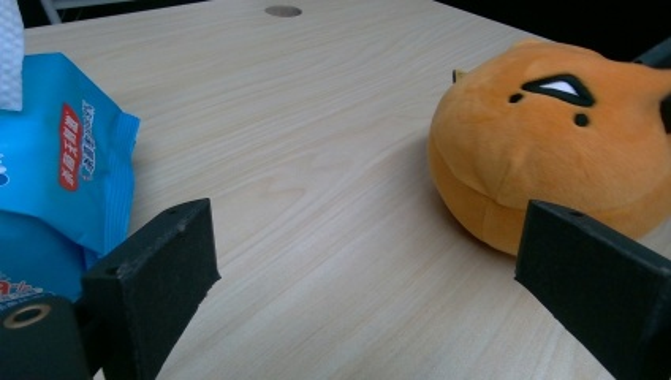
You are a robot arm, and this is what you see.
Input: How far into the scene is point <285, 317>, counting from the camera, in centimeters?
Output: 15.7 cm
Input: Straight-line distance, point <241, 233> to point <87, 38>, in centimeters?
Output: 31.4 cm
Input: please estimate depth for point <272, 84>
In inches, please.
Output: 12.2 in
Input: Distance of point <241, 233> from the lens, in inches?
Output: 7.4 in
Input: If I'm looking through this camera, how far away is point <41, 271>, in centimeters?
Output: 13.2 cm
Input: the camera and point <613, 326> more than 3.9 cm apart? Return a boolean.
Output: True
